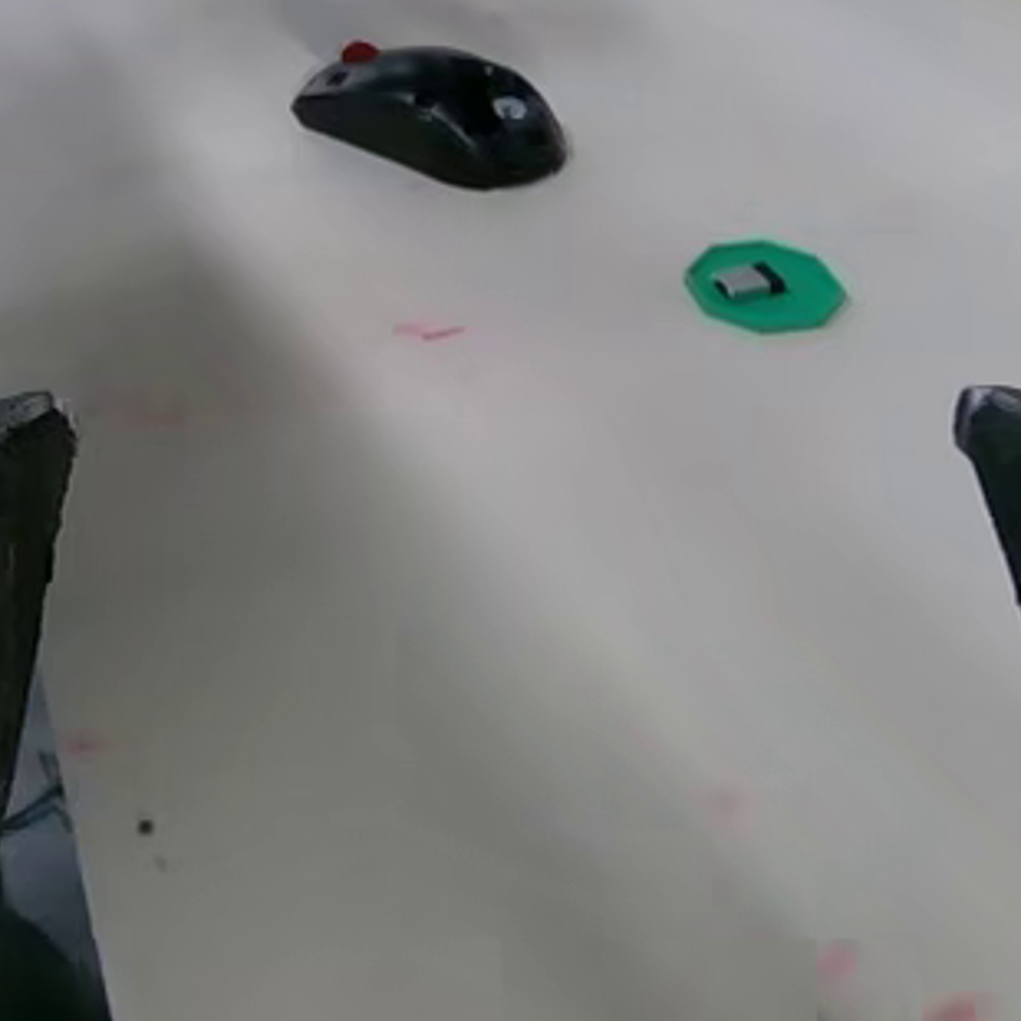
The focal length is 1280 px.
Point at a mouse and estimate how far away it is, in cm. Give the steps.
Position in the image: (449, 113)
Edge pixels: (329, 66), (564, 161)
Size in the image = sqrt((564 - 329)^2 + (161 - 66)^2) = 253 px
Actual size ≈ 9.8 cm
Depth = focal length * actual size / size in the image = 1280 * 9.8 / 253 = 49.6 cm
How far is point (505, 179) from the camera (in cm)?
46.2
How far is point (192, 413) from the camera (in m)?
0.362
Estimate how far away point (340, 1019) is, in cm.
22.0
